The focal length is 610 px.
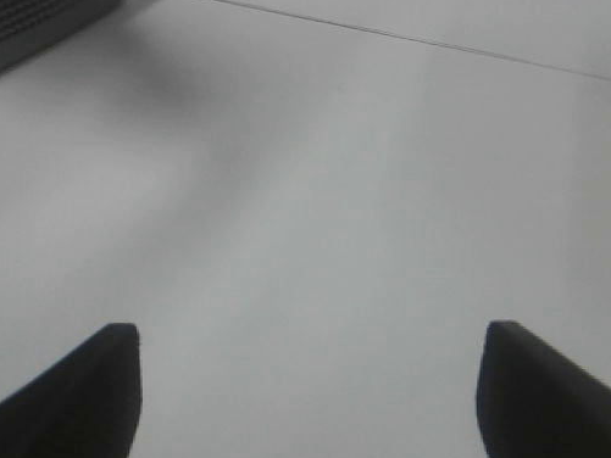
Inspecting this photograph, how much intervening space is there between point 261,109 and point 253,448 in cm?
33.8

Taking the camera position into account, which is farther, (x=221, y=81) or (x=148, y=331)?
(x=221, y=81)

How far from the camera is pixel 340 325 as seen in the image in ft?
1.42

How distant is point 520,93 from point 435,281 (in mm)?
253

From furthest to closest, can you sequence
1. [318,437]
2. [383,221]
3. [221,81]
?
[221,81] → [383,221] → [318,437]

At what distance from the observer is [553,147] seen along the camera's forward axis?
54.2 cm

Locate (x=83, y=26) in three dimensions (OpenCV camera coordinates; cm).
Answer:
(-27.0, -24.7, 74.0)

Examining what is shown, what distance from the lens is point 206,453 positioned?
377 mm

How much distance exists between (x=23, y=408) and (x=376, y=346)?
1.146ft

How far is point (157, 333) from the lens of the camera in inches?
17.13

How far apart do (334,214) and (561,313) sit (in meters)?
0.18

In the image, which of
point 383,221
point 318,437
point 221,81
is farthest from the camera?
point 221,81

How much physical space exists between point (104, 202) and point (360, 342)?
0.25 metres

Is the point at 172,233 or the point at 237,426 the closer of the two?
the point at 237,426

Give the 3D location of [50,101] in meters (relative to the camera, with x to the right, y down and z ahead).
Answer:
(-0.261, -0.131, 0.626)

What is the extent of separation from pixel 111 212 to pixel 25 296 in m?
0.10

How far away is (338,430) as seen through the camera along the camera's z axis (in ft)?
1.25

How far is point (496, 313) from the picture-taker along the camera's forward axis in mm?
432

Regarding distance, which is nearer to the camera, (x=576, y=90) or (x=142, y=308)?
(x=142, y=308)

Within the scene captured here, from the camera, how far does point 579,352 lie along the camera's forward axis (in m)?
0.41

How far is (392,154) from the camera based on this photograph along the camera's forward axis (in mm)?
548

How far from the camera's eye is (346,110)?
594 millimetres

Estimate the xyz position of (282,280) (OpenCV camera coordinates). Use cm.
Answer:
(-1.7, 3.9, 46.0)
